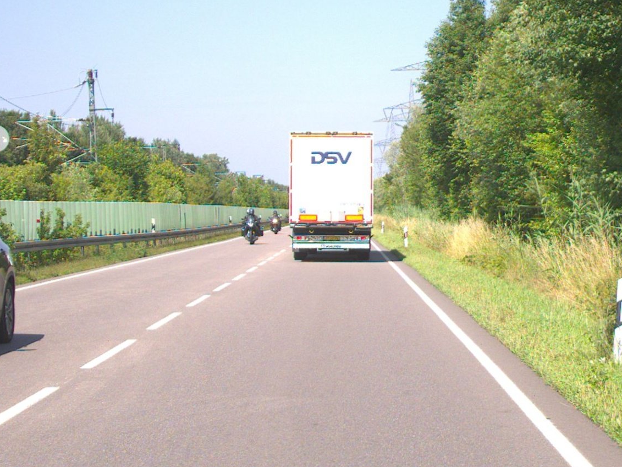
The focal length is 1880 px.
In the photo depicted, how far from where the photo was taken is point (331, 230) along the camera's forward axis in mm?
56941

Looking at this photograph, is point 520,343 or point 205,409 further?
point 520,343

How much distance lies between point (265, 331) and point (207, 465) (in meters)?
12.2

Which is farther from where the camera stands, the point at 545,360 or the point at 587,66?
the point at 587,66

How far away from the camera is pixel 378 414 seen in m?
14.0

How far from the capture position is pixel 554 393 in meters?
15.7

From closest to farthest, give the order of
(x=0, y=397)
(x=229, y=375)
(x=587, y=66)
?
(x=0, y=397) < (x=229, y=375) < (x=587, y=66)

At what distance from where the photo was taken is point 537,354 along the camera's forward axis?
1942cm

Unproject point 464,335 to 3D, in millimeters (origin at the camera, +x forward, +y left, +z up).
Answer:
(23028, -1878, -1233)

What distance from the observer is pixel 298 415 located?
552 inches

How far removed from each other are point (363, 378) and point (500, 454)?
17.5 ft

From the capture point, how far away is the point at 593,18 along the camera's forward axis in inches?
1381

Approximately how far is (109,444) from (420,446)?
203cm

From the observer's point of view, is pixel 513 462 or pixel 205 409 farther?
pixel 205 409

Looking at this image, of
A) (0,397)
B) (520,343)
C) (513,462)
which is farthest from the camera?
(520,343)

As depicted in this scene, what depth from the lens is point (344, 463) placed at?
37.1ft

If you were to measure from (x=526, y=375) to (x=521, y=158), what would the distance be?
4828cm

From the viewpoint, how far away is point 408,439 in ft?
41.5

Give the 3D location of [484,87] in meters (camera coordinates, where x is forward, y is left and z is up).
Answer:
(71.53, -6.60, 5.50)

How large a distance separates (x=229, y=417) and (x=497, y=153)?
2320 inches

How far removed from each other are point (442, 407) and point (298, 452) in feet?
9.12

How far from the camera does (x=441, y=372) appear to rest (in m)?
17.6

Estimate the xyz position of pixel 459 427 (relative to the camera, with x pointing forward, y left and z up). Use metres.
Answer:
(13.23, -1.04, -1.35)
